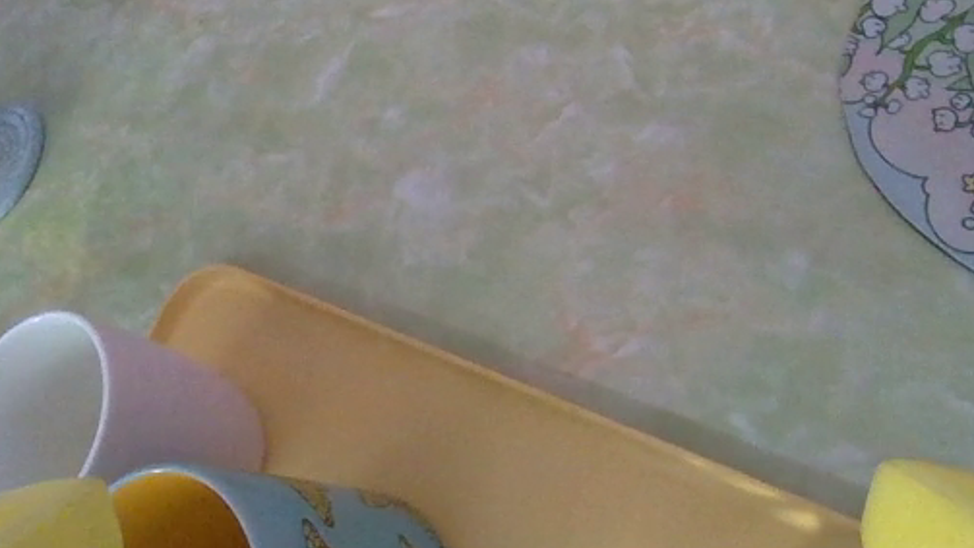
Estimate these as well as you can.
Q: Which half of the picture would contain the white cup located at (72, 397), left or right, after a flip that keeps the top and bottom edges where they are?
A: right
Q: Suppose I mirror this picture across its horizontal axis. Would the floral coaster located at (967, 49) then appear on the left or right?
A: right
